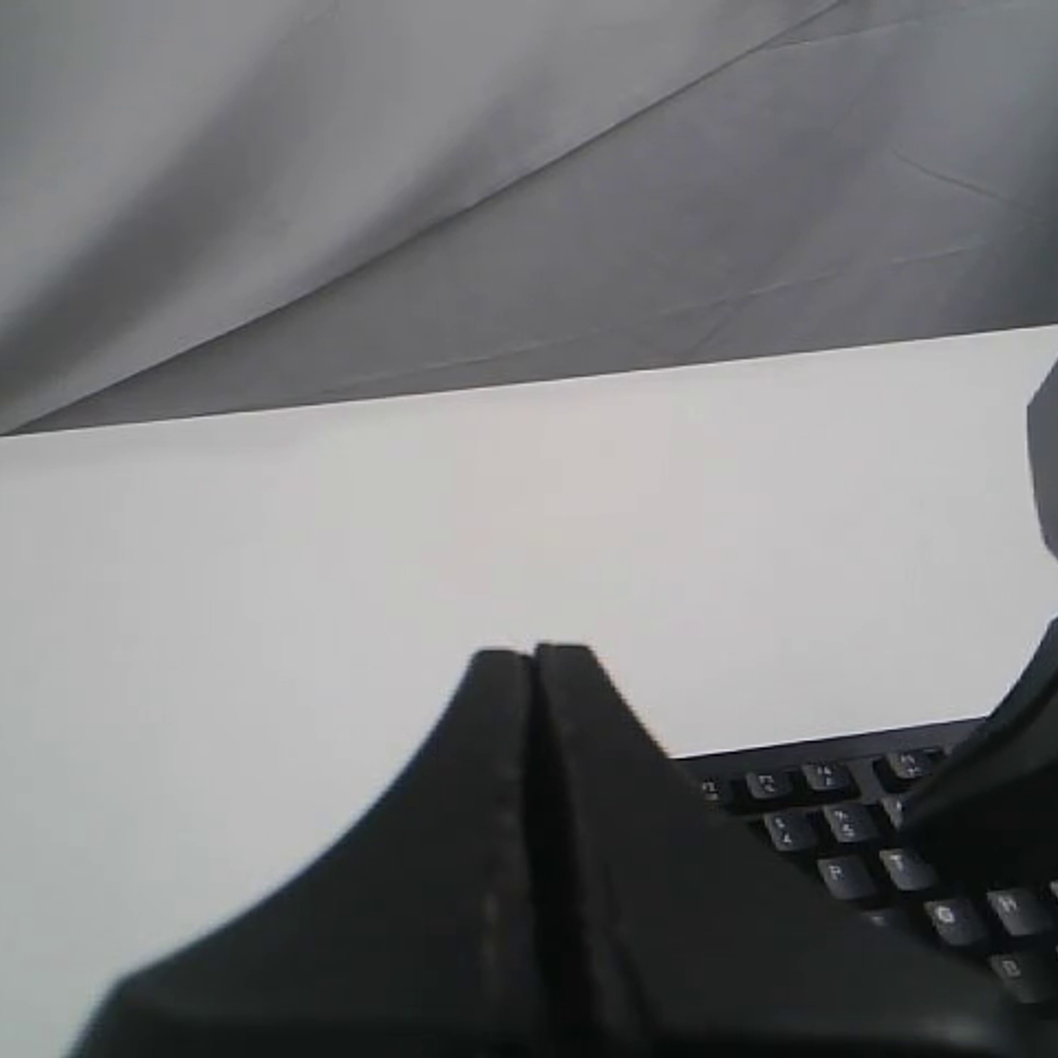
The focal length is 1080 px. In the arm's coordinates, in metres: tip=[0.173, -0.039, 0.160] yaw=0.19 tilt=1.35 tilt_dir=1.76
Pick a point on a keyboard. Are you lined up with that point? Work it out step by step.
Keyboard: pixel (858, 827)
Going straight down, the gripper lands: below the picture
Error right in the picture: about 0.094 m
Error up in the picture: about 0.133 m
Picture right, in the arm's axes = (cos(yaw), sin(yaw)) = (cos(0.19), sin(0.19)) = (0.982, 0.189)
Picture up, in the arm's axes = (-sin(yaw), cos(yaw)) = (-0.189, 0.982)
Move = error right * picture right + error up * picture up = 0.094 * (0.982, 0.189) + 0.133 * (-0.189, 0.982) = (0.067, 0.148) m
Target = tip + move = (0.173, -0.039) + (0.067, 0.148) = (0.240, 0.109) m
Distance to move = sqrt(0.067^2 + 0.148^2) = 0.162 m
Lined up (within 0.02 m)? 0.162 >= 0.02, so no
